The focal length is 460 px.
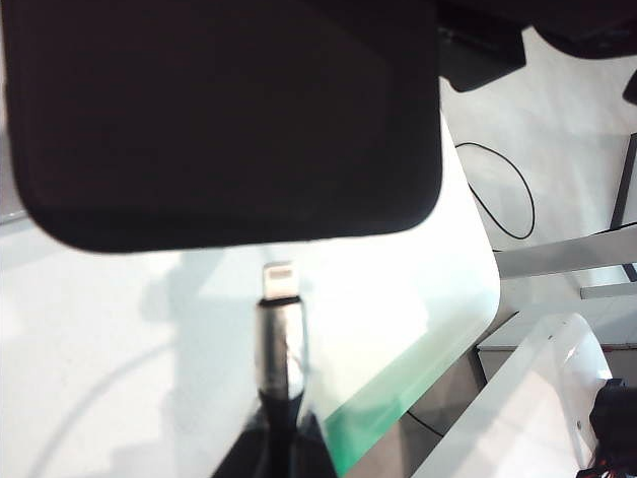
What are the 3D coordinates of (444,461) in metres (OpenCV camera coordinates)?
(0.068, 0.120, 0.248)

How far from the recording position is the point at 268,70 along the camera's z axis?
0.080m

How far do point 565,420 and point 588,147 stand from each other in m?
2.645

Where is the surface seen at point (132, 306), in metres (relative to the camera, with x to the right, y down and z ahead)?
(-0.084, 0.031, 0.211)

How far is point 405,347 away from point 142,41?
286 mm

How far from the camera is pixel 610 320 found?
4.651 ft

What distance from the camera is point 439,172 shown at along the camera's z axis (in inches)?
3.86

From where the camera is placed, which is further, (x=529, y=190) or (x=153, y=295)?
(x=529, y=190)

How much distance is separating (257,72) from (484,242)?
1.214ft

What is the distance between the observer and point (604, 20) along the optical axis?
101 mm

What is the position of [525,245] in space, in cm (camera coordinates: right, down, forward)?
(83.4, 2.4, 184.0)

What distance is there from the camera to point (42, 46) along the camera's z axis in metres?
0.067

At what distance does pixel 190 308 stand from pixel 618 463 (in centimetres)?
29.3

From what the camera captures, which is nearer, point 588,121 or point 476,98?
point 476,98

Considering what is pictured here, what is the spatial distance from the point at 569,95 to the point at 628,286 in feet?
3.463

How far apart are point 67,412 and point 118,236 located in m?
0.152

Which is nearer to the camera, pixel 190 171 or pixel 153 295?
pixel 190 171

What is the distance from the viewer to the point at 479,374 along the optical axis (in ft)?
5.020

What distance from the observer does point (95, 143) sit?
69 mm

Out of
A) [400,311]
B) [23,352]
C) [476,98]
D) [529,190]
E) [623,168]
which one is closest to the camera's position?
[23,352]

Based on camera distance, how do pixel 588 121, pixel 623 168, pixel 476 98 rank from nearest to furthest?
pixel 476 98 → pixel 588 121 → pixel 623 168

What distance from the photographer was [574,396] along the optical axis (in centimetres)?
31.5

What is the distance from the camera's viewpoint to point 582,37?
0.355 feet
